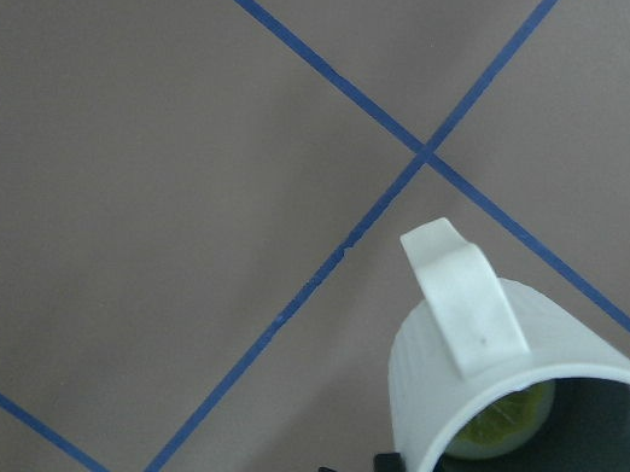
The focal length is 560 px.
In standard image coordinates, is the x value of the cup less than half the image width?
no
Trimming one side off the image so that the cup is cut out, which side goes, the right or left?
right
Rebuilding this photo as paper cutout layers, should the cup be placed in front of the lemon?
yes
Suppose a cable pulls the cup and the lemon toward the lens at the same speed. Does the cup arrive first?
yes
In a left-to-right scan of the image, is the lemon met after or before the midpoint?
after
